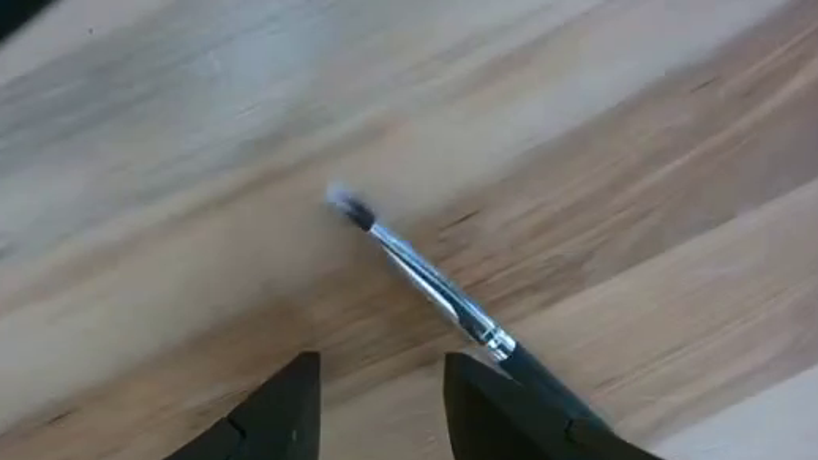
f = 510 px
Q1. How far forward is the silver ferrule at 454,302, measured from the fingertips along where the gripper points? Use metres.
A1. 0.011 m.

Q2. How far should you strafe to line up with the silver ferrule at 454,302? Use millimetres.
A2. Approximately 15 mm right.

